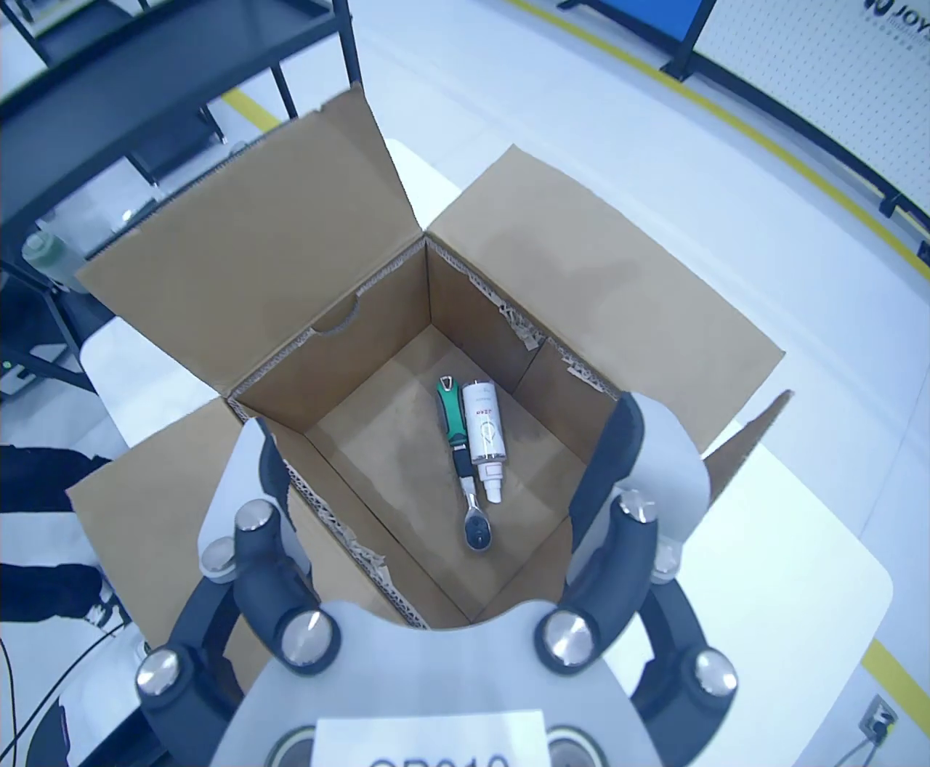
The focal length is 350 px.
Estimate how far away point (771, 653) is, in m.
0.36
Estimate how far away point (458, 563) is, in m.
0.38
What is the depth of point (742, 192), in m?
1.44
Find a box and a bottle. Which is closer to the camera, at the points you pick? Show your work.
Box: pixel (292, 278), depth ≈ 27.6 cm
Bottle: pixel (479, 398), depth ≈ 38.9 cm
Comparison: 27.6 < 38.9
Closer to the camera: box
